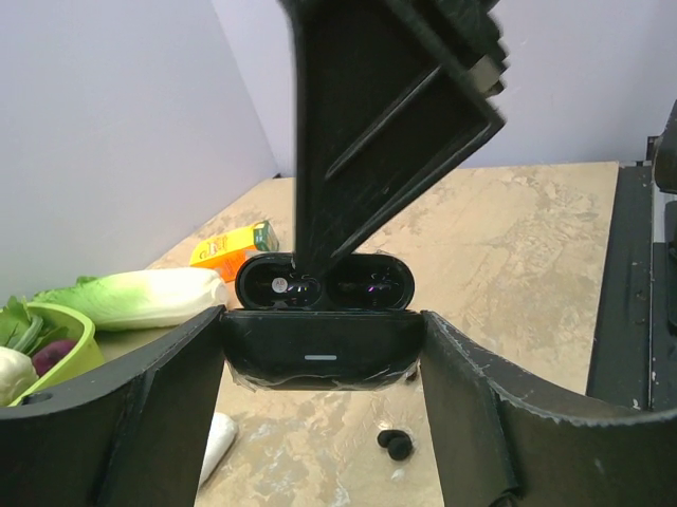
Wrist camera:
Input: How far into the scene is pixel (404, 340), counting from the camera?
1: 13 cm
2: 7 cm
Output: 1
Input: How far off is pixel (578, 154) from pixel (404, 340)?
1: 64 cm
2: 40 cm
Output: 1
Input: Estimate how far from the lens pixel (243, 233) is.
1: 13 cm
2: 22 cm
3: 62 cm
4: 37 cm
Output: 3
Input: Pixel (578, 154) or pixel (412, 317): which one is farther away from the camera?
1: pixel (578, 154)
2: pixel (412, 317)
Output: 1
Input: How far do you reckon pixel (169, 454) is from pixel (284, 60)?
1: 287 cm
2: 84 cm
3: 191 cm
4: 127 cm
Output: 2
